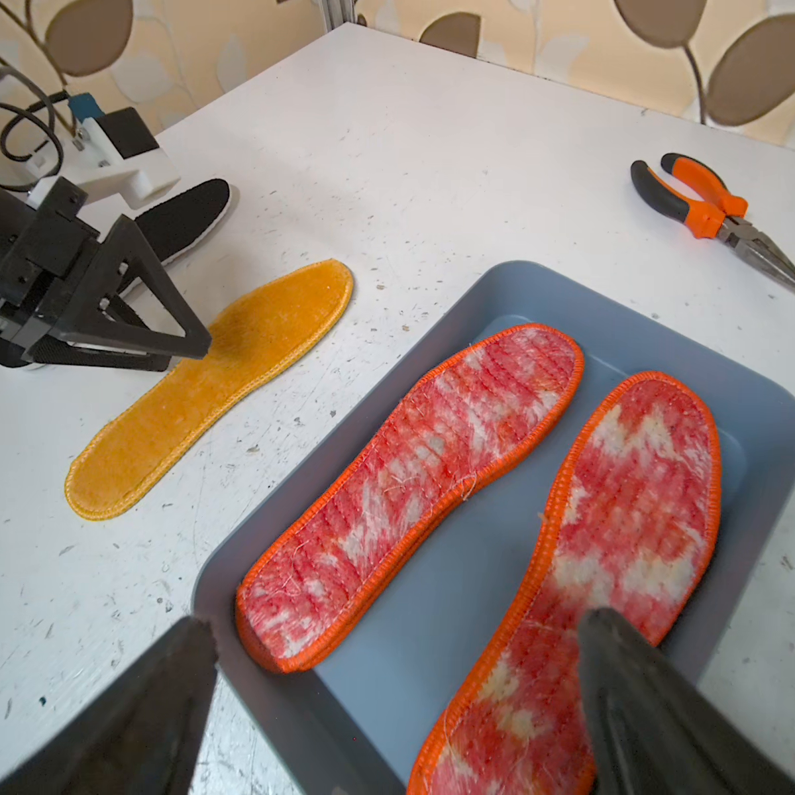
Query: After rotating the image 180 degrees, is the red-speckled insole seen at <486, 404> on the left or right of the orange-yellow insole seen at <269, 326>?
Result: left
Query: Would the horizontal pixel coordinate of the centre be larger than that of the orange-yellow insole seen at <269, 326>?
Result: yes
